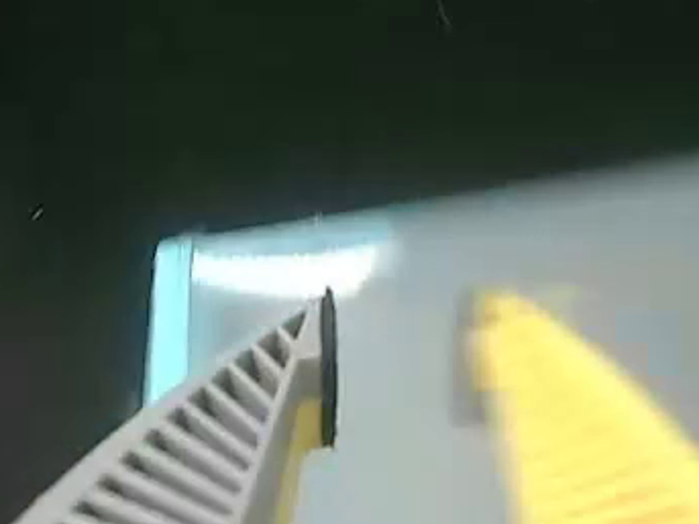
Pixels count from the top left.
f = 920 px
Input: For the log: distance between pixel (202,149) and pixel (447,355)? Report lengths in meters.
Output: 0.107
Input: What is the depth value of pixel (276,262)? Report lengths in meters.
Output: 0.273
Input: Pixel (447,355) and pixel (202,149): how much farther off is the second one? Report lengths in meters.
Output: 0.051
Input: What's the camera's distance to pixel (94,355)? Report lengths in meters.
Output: 0.275
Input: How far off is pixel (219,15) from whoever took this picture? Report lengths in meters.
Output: 0.319
